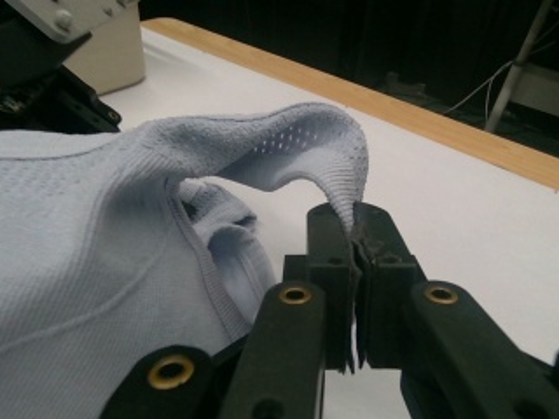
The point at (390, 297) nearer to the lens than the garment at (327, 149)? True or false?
True
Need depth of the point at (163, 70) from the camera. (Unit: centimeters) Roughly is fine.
Around 42 centimeters
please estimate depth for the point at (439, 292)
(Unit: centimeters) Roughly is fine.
Around 7 centimeters
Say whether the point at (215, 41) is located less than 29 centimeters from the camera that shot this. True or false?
False
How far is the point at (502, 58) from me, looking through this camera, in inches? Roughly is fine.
Around 62 inches
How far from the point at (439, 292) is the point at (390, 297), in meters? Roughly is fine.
Around 0.01 meters
